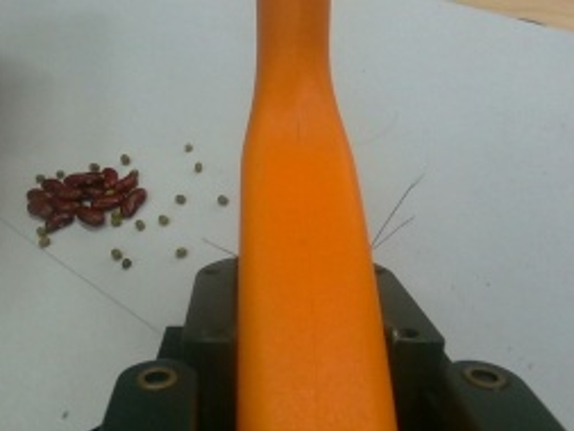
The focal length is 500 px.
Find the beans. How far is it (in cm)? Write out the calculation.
Location: (82, 198)
Opposite edges: (28, 210), (139, 187)
Size in the image = sqrt((139 - 28)**2 + (210 - 187)**2) = 113 px
Actual size ~ 5.7 cm
Distance from the camera = focal length * actual size / size in the image = 500 * 5.7 / 113 = 25.2 cm
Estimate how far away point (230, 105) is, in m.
0.286
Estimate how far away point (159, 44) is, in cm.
32.8
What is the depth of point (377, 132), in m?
0.264
